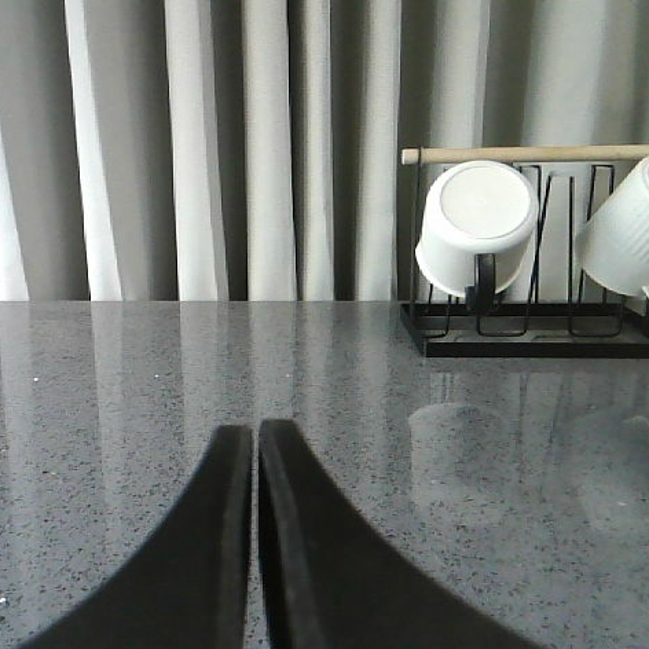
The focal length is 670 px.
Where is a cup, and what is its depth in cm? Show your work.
Pixel: (481, 206)
Edge pixels: (452, 295), (497, 162)
Span in pixels = sqrt((497 - 452)^2 + (295 - 162)^2) = 140 px
True span: about 11.8 cm
Depth = focal length * true span / span in pixels = 670 * 11.8 / 140 = 56.5 cm
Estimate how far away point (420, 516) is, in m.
0.363
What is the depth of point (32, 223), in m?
0.785
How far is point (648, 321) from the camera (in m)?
0.631
